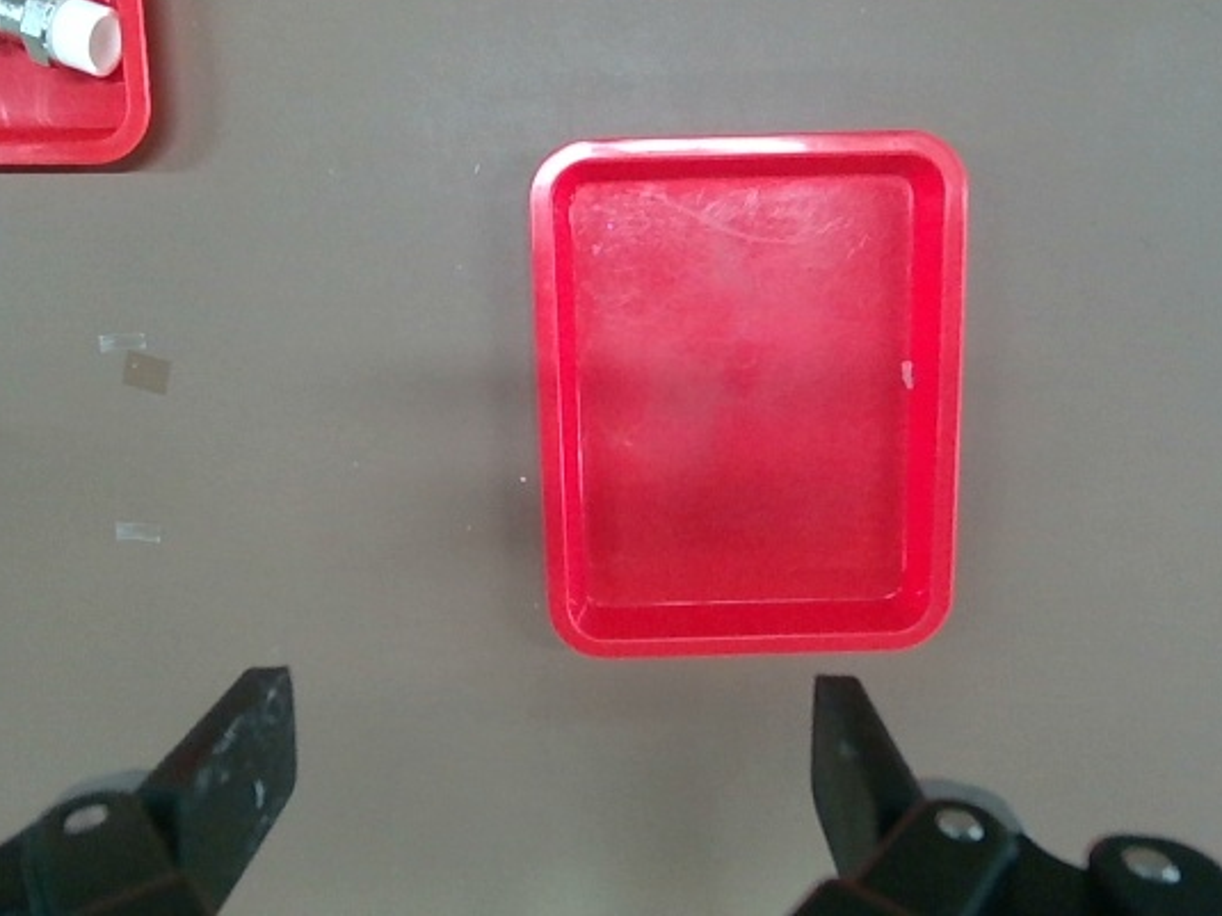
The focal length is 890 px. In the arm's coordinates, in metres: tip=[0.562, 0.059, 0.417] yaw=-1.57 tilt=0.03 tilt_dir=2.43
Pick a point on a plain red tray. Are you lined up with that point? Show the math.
Plain red tray: at (748, 300)
Where the gripper would land: (609, 375)
Error right in the image ≈ 0.090 m
Error up in the image ≈ 0.049 m
Image right, in the arm's axes = (cos(yaw), sin(yaw)) = (cos(-1.57), sin(-1.57)) = (0.001, -1.000)
Image up, in the arm's axes = (-sin(yaw), cos(yaw)) = (1.000, 0.001)
Move = error right × image right + error up × image up = 0.090 × (0.001, -1.000) + 0.049 × (1.000, 0.001) = (0.049, -0.090) m
New position = tip + move = (0.562, 0.059) + (0.049, -0.090) = (0.611, -0.031) m
Distance to move = √(0.049² + (-0.090)²) = 0.102 m
Lined up (within 0.02 m)? 0.102 ≥ 0.02, so no
